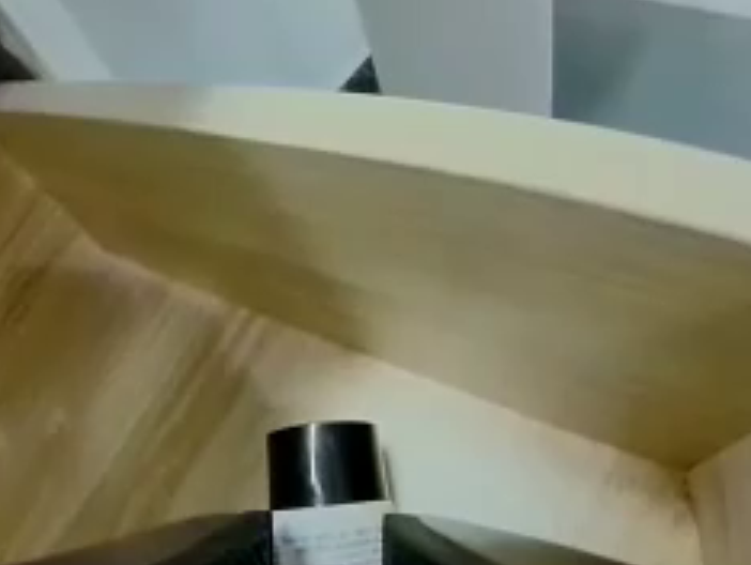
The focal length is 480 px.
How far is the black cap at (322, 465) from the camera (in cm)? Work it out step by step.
Actual size ~ 2.9 cm
Edge pixels: (267, 470), (379, 460)
Apparent size = sqrt((379 - 267)**2 + (470 - 460)**2) = 112 px
Depth = focal length * actual size / apparent size = 480 * 2.9 / 112 = 12.4 cm
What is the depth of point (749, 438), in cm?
8.2
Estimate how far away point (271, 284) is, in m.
0.156
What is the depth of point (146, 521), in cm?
16.0
